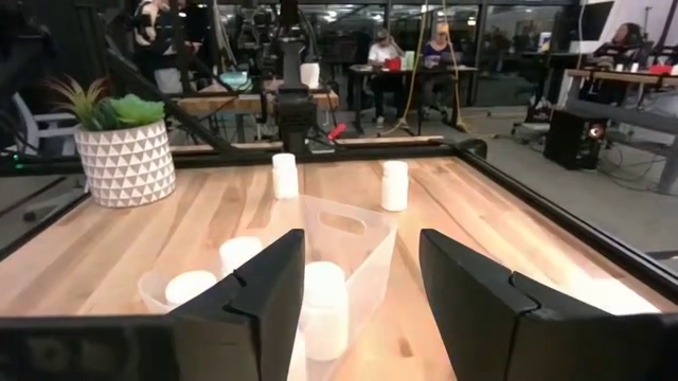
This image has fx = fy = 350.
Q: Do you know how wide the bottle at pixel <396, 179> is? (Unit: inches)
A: approximately 1.6 inches
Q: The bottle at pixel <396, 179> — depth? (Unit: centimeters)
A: approximately 51.2 centimeters
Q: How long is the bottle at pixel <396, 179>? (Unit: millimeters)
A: approximately 77 millimeters
